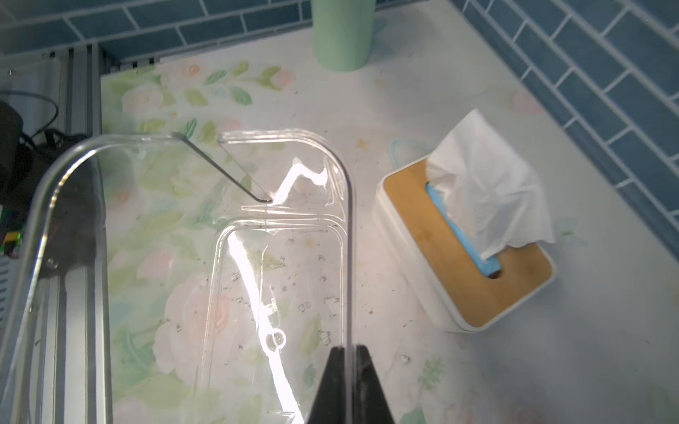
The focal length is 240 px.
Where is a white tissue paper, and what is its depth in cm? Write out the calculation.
Position in the image: (489, 186)
Edges: (445, 137), (530, 242)
Size in the image = sqrt((530 - 445)**2 + (242 - 137)**2) = 135 px
Physical size ~ 12.0 cm
Distance from the camera = focal length * physical size / size in the image = 240 * 12.0 / 135 = 21.3 cm
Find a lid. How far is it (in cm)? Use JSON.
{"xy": [182, 317], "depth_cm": 28.7}
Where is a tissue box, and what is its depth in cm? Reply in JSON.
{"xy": [465, 301], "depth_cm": 23.5}
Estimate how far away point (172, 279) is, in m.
0.303
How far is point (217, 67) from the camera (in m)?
0.452
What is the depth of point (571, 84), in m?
0.429
